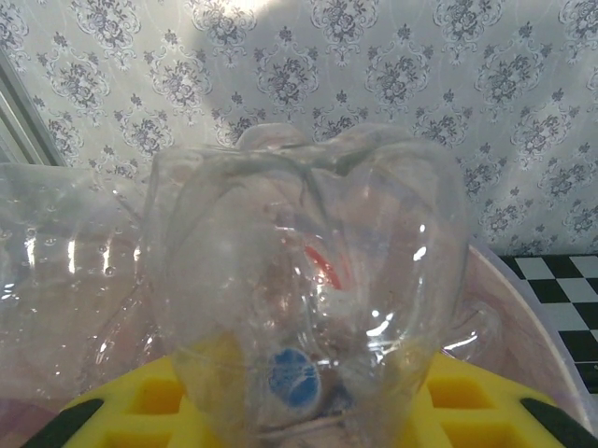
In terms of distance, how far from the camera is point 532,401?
0.06 meters

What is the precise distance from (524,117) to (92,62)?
1.564 ft

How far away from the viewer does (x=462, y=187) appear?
1.517 ft

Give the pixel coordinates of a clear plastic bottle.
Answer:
(299,271)

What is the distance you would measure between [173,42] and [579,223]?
0.57m

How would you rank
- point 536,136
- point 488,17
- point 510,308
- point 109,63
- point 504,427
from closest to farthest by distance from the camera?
point 504,427, point 510,308, point 488,17, point 109,63, point 536,136

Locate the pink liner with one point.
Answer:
[533, 309]

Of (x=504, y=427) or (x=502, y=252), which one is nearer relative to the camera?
(x=504, y=427)

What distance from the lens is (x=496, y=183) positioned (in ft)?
1.54

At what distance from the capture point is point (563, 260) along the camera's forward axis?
52.2 cm

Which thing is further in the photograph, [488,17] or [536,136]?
[536,136]

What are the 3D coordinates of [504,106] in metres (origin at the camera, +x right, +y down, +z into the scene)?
(0.222, -0.130, 0.402)

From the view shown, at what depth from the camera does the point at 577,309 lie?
0.46 metres

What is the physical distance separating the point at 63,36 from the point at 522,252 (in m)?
0.65

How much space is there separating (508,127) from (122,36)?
16.89 inches

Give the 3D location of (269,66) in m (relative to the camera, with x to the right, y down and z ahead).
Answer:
(-0.036, -0.166, 0.383)

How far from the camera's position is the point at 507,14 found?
0.34 m

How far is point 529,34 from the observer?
35.2 centimetres

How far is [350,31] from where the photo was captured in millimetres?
357
